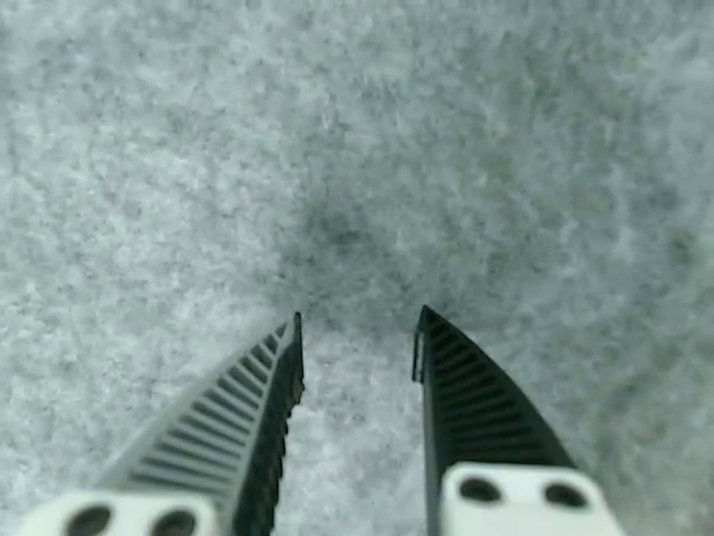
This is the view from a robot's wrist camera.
more distant of point [325, 421] / point [289, 32] = Point [325, 421]
more distant of point [271, 248] / point [474, 509] = Point [271, 248]
point [344, 326] distance to camera = 12.6 cm
